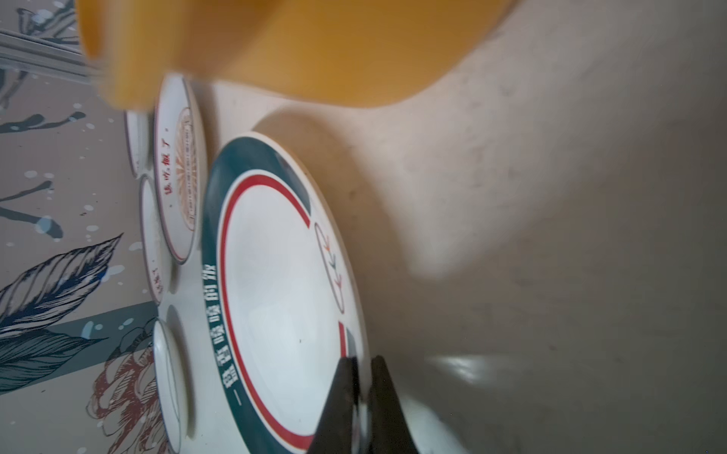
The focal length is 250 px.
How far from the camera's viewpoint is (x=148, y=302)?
1.782ft

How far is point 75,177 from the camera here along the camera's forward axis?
1.631 ft

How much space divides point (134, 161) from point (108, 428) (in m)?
0.470

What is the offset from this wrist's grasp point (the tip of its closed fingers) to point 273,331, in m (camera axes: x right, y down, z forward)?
(-0.052, 0.011, 0.060)

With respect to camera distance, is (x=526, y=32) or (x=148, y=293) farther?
(x=148, y=293)

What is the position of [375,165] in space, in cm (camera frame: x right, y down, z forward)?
(0.5, -2.0, 9.3)

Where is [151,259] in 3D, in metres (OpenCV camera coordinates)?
(-0.350, 0.056, 0.424)

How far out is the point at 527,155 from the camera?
6.2 cm

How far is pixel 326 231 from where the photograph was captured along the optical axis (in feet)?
0.298

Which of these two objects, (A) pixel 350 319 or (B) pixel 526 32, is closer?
(B) pixel 526 32

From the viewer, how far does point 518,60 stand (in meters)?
0.061

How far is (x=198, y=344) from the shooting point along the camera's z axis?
0.991 feet

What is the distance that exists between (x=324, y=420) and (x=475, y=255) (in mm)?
58

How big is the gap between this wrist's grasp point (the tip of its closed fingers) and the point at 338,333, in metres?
0.019

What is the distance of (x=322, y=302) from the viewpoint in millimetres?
117

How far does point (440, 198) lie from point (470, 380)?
2.11 inches

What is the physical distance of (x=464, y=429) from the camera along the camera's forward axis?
82mm

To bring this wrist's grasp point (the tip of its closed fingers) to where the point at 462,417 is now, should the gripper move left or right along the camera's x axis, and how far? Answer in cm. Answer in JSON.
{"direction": "right", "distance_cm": 3.3}

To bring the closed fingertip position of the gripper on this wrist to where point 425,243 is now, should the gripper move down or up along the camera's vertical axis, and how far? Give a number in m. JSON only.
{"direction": "up", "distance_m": 0.044}

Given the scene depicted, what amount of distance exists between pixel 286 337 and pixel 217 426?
22.6 cm

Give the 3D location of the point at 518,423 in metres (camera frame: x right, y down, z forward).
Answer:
(0.043, 0.052, 0.070)

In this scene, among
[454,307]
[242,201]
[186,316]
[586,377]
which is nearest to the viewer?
[586,377]

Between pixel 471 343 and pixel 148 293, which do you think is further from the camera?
pixel 148 293

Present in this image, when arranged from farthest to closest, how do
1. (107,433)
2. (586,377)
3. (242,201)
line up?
(107,433) → (242,201) → (586,377)

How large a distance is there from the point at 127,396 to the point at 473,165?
73.2 cm

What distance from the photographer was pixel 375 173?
0.094 meters

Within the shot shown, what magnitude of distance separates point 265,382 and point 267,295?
55 mm
